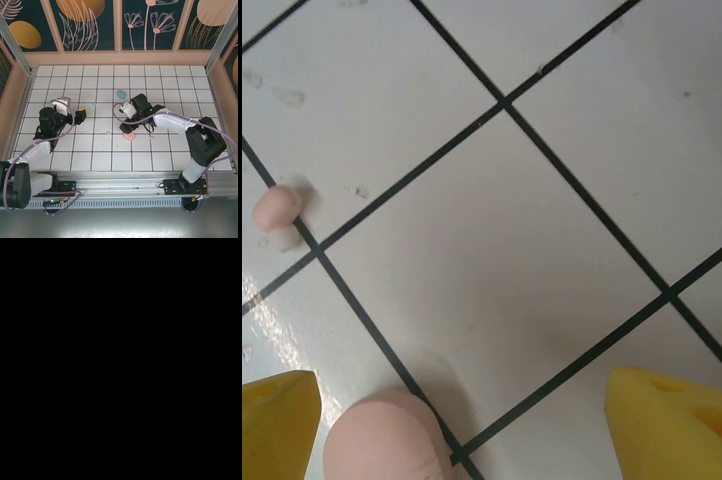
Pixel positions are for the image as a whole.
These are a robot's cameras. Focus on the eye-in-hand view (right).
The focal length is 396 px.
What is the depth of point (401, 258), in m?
0.162
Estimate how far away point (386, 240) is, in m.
0.164
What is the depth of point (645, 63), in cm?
15.8
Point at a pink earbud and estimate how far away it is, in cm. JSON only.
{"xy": [277, 209], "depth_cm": 15.7}
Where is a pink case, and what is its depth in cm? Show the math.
Pixel: (385, 440)
Opposite edges: (328, 433), (441, 433)
Span in pixels = 441 − 328 = 113 px
Physical span ≈ 4.3 cm
Depth = focal length × physical span ÷ span in pixels = 396 × 4.3 ÷ 113 = 15.1 cm
